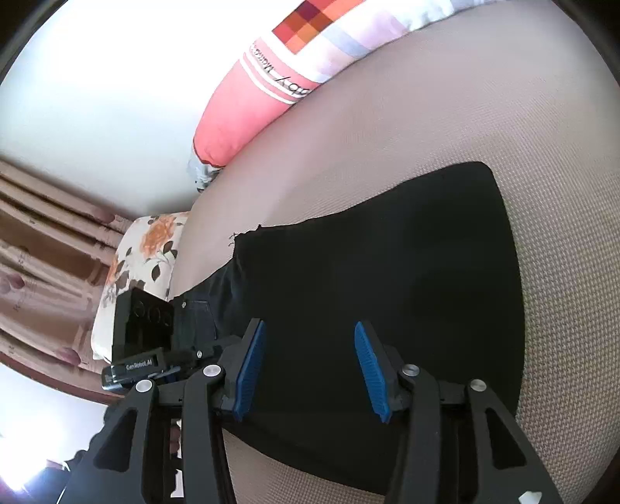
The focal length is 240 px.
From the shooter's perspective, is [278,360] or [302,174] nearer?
[278,360]

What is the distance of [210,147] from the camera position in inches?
21.22

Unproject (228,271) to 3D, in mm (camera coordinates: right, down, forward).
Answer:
(-116, 18, 338)

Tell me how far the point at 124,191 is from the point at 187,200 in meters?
0.353

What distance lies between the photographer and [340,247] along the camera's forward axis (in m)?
0.200

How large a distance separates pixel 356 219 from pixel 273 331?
134mm

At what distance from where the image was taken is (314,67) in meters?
0.318

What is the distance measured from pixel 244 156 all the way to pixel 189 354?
18.70 inches

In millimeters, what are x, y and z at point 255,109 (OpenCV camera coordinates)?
(-107, -318, 420)

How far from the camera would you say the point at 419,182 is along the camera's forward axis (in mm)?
162

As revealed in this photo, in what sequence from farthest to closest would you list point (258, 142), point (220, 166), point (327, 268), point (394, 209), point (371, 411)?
point (220, 166) → point (258, 142) → point (327, 268) → point (394, 209) → point (371, 411)

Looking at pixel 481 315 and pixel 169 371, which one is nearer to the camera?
pixel 481 315

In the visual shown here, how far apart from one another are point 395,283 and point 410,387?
0.309 ft

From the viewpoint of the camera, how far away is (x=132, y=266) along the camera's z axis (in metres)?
0.698

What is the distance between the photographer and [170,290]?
626mm

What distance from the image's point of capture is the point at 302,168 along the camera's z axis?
0.976 feet

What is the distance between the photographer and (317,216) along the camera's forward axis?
9.52 inches
